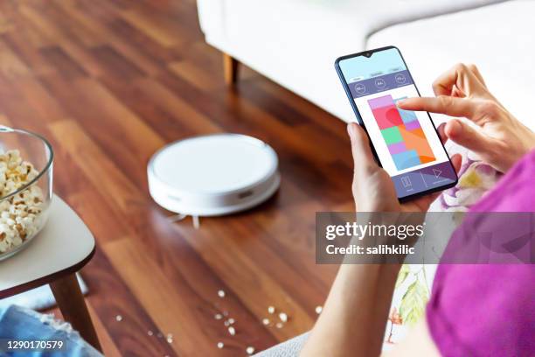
Input: What size is the robot vacuum cleaner along its longest edge in meters?
Output: 0.33m
Input: Determine whether the wooden table leg @ column 74, row 308 is narrower than 0.02m. Answer yes or no.
Output: no
